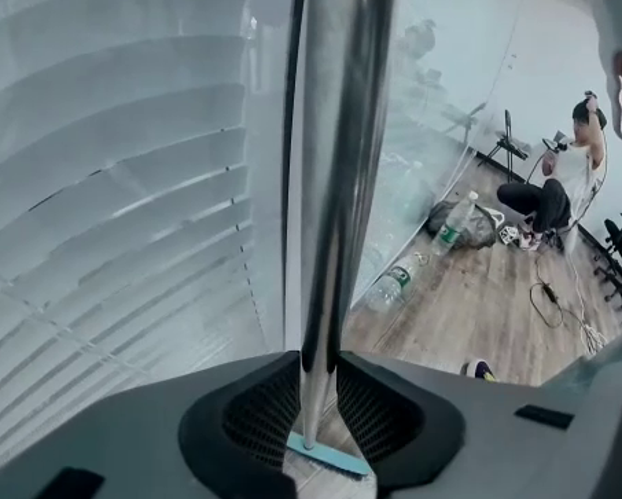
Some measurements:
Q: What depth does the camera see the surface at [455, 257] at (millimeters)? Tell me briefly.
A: From where the picture was taken, the surface at [455, 257] is about 931 millimeters away.
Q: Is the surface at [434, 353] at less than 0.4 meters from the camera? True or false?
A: false
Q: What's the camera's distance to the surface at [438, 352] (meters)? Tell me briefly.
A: The surface at [438, 352] sits 0.59 meters from the camera.
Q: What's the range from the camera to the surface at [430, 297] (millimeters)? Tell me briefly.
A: Looking through the camera, the surface at [430, 297] is about 748 millimeters away.
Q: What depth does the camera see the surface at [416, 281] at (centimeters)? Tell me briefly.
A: From where the picture was taken, the surface at [416, 281] is about 80 centimeters away.
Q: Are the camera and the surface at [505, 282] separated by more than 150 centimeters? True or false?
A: false
